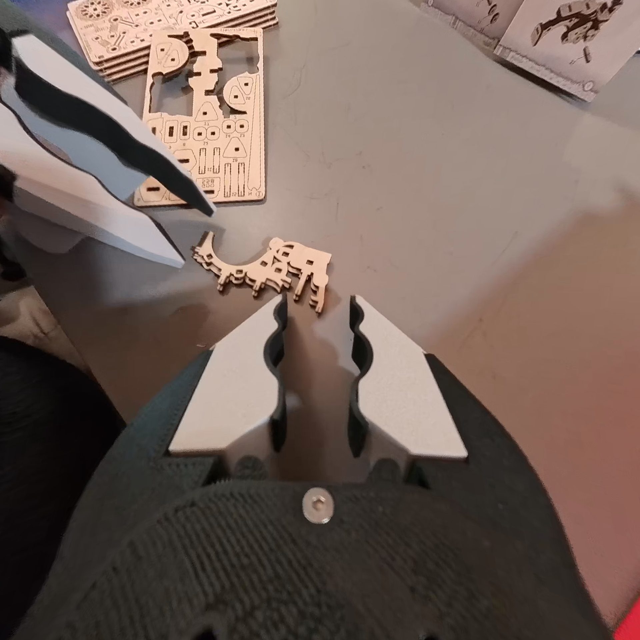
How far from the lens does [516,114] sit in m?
0.211

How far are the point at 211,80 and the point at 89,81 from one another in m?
0.105

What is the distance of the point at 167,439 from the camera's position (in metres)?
0.065

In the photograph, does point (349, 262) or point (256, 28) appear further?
point (256, 28)

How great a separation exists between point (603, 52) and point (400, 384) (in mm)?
298

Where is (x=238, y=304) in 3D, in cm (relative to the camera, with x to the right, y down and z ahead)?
(-5.0, -0.9, 16.5)

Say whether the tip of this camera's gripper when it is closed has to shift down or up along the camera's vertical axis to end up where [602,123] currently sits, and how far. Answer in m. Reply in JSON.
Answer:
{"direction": "up", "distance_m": 0.137}

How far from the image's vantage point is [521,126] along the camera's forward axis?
0.207m

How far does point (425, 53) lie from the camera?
0.769 ft

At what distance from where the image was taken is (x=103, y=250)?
0.177 m

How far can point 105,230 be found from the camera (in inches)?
4.79

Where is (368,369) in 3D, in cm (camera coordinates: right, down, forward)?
(1.7, 1.7, 9.4)

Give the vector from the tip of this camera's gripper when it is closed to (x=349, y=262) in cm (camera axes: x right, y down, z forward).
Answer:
(1.9, -2.2, 2.1)

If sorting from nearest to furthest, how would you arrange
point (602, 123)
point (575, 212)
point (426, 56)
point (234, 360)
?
point (234, 360) < point (575, 212) < point (602, 123) < point (426, 56)

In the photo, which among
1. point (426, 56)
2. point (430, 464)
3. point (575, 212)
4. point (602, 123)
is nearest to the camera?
point (430, 464)

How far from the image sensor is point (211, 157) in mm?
194

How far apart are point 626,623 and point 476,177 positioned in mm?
245

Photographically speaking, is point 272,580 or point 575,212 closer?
point 272,580

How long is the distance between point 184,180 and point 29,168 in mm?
66

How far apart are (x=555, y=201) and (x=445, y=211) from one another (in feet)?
0.252

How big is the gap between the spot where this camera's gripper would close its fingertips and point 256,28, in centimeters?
24.5

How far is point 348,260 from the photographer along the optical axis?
0.174m

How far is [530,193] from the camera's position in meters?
0.188

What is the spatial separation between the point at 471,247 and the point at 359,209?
7.8 centimetres

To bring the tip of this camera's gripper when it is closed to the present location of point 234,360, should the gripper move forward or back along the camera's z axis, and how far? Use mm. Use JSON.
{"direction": "back", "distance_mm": 64}

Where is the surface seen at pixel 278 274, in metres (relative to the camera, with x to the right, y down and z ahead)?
(-0.026, -0.028, 0.165)
